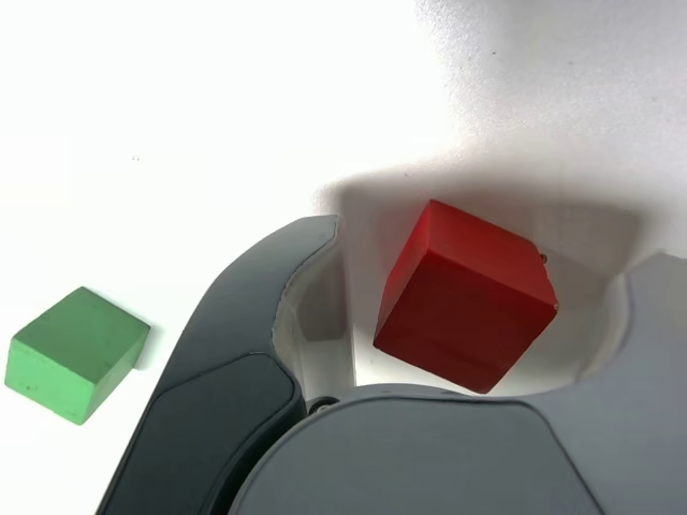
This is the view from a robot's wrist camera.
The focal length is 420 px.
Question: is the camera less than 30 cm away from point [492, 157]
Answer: yes

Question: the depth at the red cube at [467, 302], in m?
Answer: Somewhere near 0.12 m.

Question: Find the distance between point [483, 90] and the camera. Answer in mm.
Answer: I'd say 125 mm.

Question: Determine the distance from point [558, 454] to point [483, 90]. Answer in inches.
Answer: I'd say 4 in.

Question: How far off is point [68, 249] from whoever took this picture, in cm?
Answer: Roughly 20 cm.

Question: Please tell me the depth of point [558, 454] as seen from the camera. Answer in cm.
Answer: About 5 cm.

